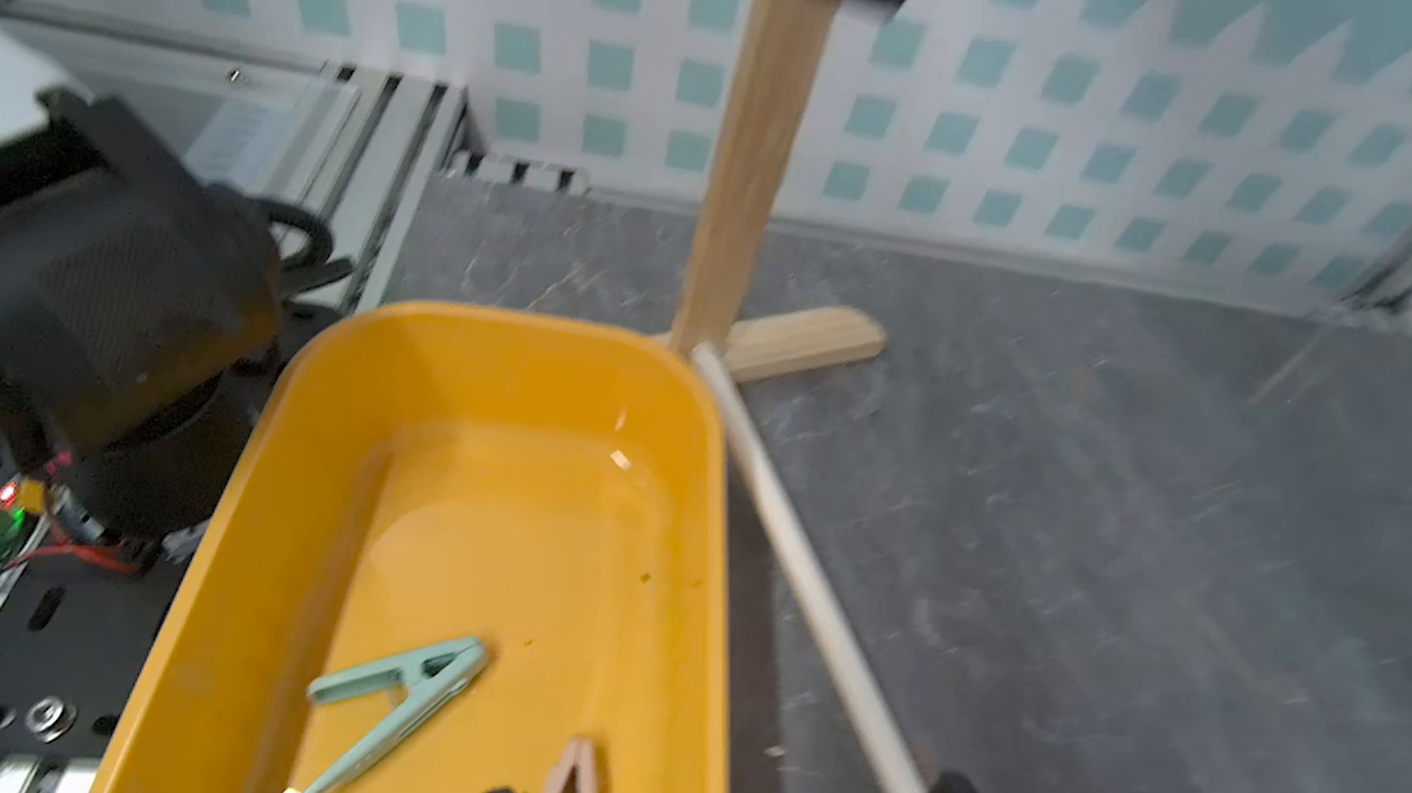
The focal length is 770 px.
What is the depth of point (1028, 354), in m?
0.468
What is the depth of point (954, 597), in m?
0.355
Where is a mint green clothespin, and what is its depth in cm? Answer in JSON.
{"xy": [434, 673], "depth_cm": 28.8}
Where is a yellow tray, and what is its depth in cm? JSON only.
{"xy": [480, 472], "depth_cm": 34.0}
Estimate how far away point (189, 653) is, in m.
0.224
